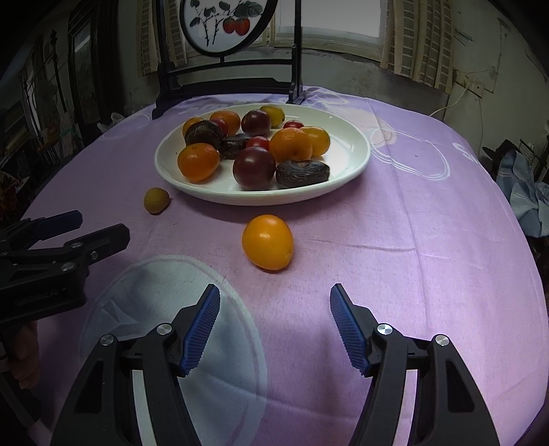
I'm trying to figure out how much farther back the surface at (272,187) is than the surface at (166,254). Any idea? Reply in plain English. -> It's 0.036 m farther away.
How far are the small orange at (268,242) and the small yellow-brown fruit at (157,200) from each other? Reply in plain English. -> That's roughly 0.123 m.
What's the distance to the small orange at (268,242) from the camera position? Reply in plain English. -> Around 0.136 m.
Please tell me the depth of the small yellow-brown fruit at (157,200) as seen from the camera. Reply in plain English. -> 0.179 m from the camera.
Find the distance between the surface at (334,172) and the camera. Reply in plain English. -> The surface at (334,172) sits about 0.214 m away.
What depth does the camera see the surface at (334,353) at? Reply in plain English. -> The depth is 0.111 m.
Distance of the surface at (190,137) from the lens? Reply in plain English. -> 0.194 m.
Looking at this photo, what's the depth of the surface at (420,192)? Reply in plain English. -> I'd say 0.203 m.
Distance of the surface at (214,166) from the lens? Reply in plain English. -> It's roughly 0.196 m from the lens.
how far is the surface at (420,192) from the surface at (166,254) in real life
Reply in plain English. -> Roughly 0.273 m.
